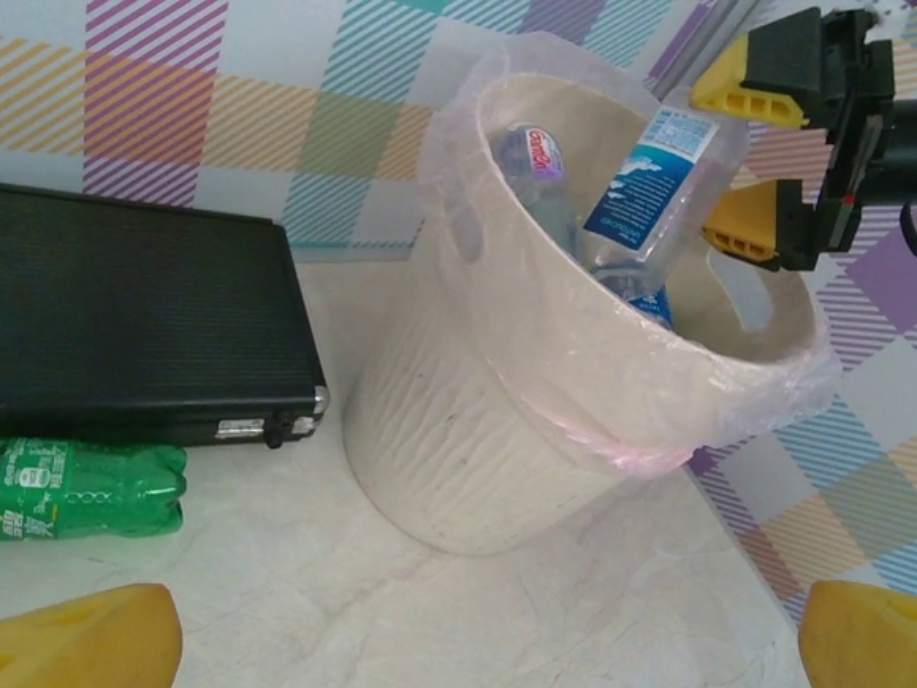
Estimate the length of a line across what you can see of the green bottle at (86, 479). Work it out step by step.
Physical size ≈ 5.4 cm
Edges: (86, 444), (86, 535)
Size in the image = 535 - 444 = 91 px
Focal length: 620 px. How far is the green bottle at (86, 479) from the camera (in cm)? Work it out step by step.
Distance = focal length × physical size / size in the image = 620 × 5.4 / 91 = 36.8 cm
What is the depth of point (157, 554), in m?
0.413
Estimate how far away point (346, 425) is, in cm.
52.7
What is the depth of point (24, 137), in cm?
45.2
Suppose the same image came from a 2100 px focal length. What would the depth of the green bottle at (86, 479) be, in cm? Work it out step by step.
Distance = focal length × physical size / size in the image = 2100 × 5.4 / 91 = 124.6 cm
